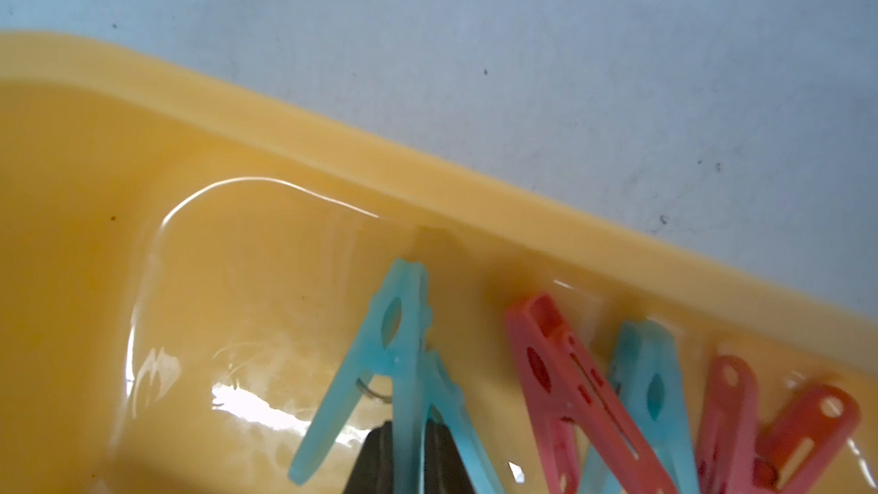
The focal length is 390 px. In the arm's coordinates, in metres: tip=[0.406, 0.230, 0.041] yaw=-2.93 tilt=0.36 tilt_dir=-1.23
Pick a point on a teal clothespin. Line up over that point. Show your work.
Teal clothespin: pixel (395, 335)
Going straight down, the gripper lands at: (414, 448)
Error right in the picture: about -0.007 m
Error up in the picture: about 0.022 m
Picture right, in the arm's axes = (cos(yaw), sin(yaw)) = (cos(-2.93), sin(-2.93)) = (-0.978, -0.210)
Picture up, in the arm's axes = (-sin(yaw), cos(yaw)) = (0.210, -0.978)
Move = error right * picture right + error up * picture up = -0.007 * (-0.978, -0.210) + 0.022 * (0.210, -0.978) = (0.011, -0.020) m
Goal = tip + move = (0.406, 0.230) + (0.011, -0.020) = (0.417, 0.210) m
Length of the move = sqrt(0.011^2 + (-0.020)^2) = 0.023 m
Already lined up (within 0.02 m)? 0.023 >= 0.02, so no
